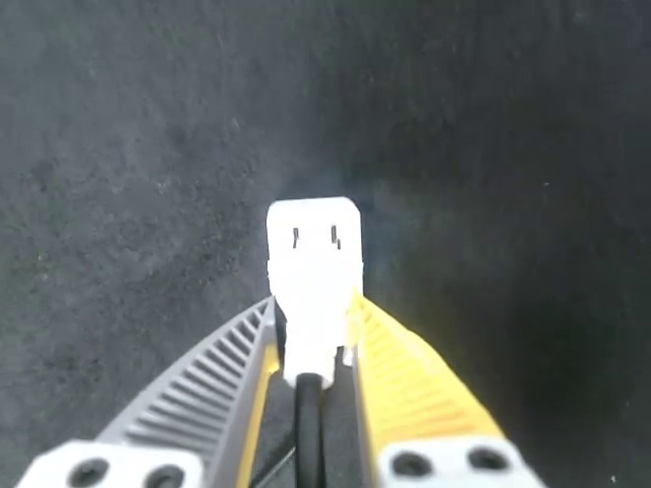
<question>Is distance camera to the white socket at (314, 244) smaller than 33 centimeters? True or false?</question>
<answer>true</answer>
<question>depth check: the spot at (53, 320) vs the spot at (295, 376), which is farther</question>
<answer>the spot at (53, 320)</answer>
<question>I want the one farther from the camera, the spot at (182, 387) or the spot at (67, 269).</question>
<answer>the spot at (67, 269)</answer>
<question>What's the length of the vector from the spot at (105, 352) to the white socket at (314, 244)? Report lengths in cm.</question>
<answer>about 10.1 centimeters</answer>
<question>What's the depth of the spot at (105, 352) in this frame? Report lengths in cm.</question>
<answer>about 17.8 centimeters</answer>
<question>The spot at (301, 278) — depth? Report lengths in cm.</question>
<answer>about 12.6 centimeters</answer>
<question>Tell me the distance from the camera to the spot at (18, 52). Report lengths in cm.</question>
<answer>about 14.7 centimeters</answer>
